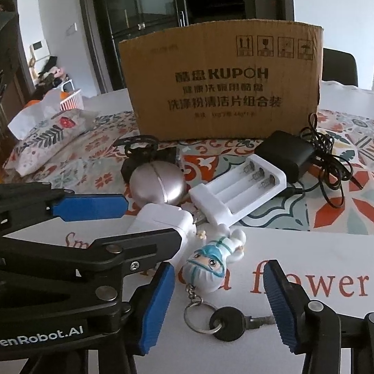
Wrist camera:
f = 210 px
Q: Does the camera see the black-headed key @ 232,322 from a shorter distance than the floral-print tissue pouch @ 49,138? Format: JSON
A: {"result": true}
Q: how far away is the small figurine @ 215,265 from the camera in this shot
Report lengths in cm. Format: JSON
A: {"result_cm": 11.8}
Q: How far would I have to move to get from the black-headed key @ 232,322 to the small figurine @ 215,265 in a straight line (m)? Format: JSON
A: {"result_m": 0.037}
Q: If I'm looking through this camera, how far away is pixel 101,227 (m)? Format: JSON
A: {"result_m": 0.194}
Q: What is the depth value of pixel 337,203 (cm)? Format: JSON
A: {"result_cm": 15.7}
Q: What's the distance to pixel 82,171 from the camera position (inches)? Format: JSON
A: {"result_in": 11.4}
